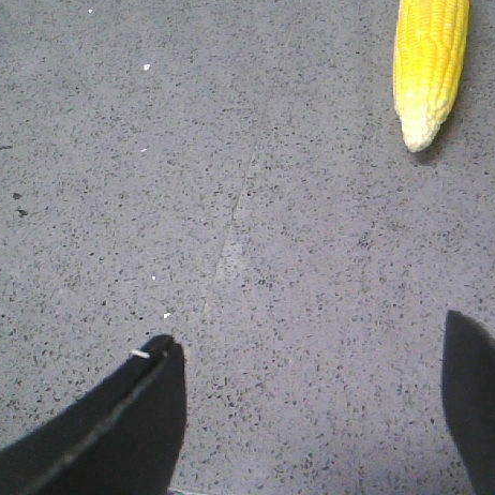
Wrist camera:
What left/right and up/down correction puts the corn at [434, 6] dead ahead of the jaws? right by 83 mm, then up by 83 mm
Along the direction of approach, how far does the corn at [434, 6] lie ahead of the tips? 298 mm
